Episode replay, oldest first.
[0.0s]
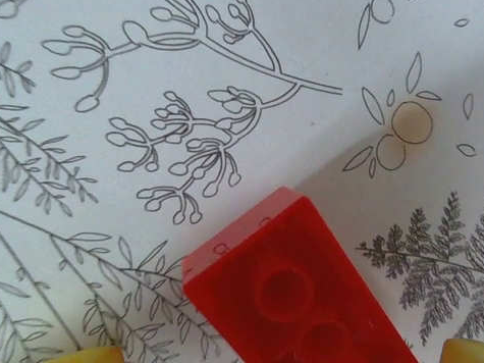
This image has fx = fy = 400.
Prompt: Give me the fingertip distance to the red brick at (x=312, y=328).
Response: 12 mm

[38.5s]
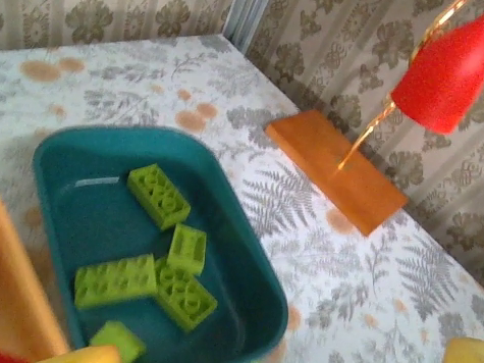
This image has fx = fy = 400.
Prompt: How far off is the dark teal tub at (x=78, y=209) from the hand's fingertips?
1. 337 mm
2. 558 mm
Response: 1

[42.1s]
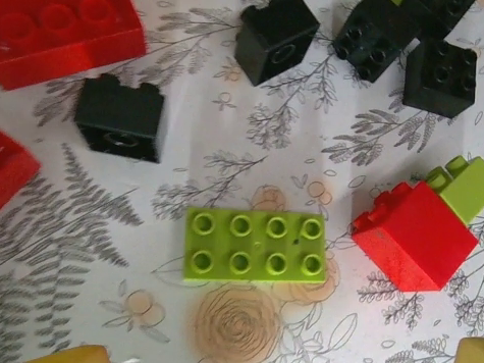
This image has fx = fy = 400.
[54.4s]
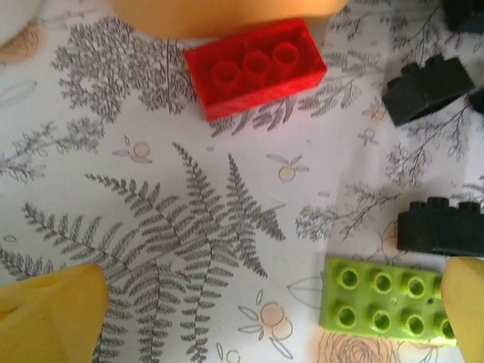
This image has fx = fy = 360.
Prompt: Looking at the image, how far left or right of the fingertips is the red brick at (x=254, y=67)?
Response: 8 mm left

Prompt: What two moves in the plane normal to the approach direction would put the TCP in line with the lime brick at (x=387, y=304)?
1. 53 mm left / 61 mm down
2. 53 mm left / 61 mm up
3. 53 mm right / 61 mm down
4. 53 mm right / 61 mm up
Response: 3

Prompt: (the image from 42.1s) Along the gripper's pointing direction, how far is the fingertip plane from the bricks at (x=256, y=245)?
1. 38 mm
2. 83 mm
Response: 2

